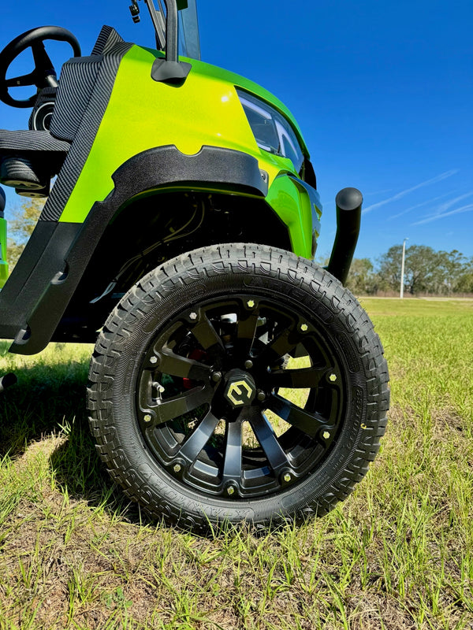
In camera coordinates, the wheel center cap at x=239, y=388 has a depth of 0.866 m.
The vector from the front wheel at x=237, y=388 to the off-road tire at x=175, y=307 has a length of 0.200 m.
The camera is separated from the point at x=112, y=347 by 0.816 m.
The distance between the camera and the black fender flare at x=102, y=214 comes out to 0.817 m.
The wheel center cap at x=239, y=388 lies at a distance from the black fender flare at x=102, y=214 of about 0.419 m.
